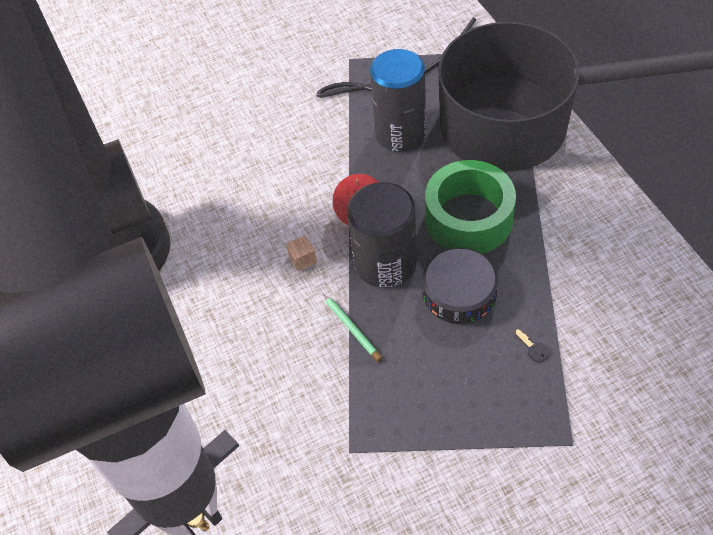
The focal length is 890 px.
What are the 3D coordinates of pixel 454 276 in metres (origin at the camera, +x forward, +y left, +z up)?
(0.998, -0.110, -0.010)

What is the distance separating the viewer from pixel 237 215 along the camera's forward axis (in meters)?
1.114

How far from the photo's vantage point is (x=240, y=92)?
1.231 metres

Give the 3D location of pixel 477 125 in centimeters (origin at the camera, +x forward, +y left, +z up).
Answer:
(106.1, -14.4, 16.9)

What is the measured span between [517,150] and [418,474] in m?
0.414

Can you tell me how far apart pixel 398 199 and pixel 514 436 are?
27.9cm

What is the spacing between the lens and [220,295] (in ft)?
3.449

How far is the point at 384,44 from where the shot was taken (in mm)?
1262

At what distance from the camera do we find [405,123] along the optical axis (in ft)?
3.611

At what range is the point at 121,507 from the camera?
919 mm

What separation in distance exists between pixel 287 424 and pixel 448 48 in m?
0.504

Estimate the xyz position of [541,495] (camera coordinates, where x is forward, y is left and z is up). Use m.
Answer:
(0.893, -0.185, -0.228)

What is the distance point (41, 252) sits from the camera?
48.0cm

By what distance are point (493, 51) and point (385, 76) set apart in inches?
7.54

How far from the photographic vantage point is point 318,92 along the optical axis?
3.965ft

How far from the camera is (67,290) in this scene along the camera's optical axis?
46.9 cm

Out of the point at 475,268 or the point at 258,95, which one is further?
the point at 258,95

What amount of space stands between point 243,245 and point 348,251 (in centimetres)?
12.9

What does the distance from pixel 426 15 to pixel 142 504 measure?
88.9 cm
